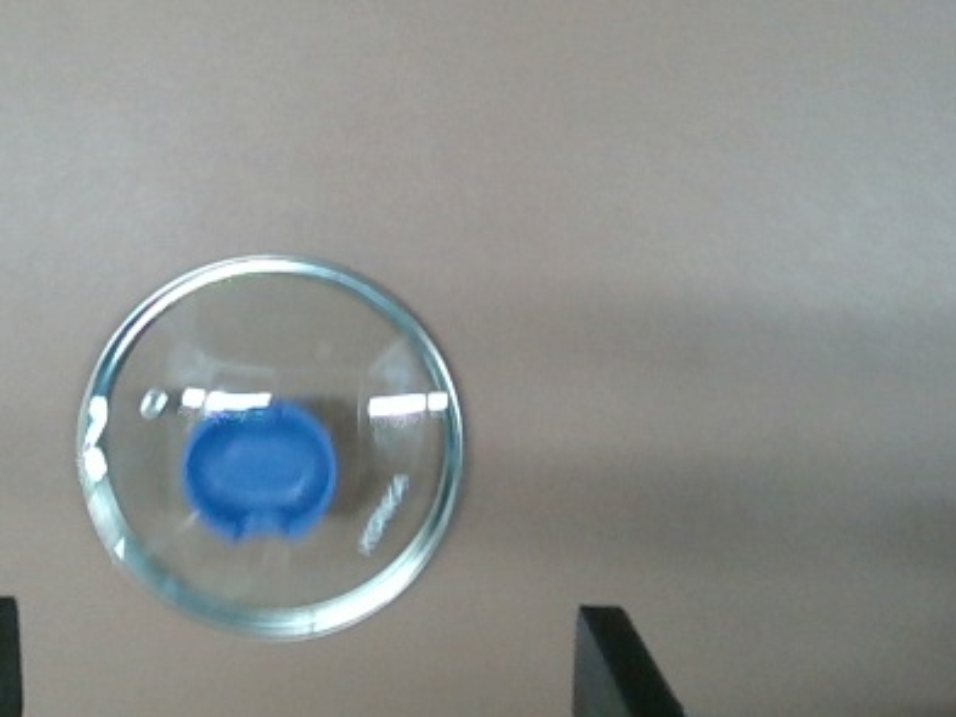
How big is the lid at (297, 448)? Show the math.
True size ≈ 17.3 cm
Opposite edges: (81, 448), (460, 448)
Size in pixels = 460 − 81 = 379 px
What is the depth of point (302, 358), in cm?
42.7
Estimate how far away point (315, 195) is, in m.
0.423
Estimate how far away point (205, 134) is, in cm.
42.3
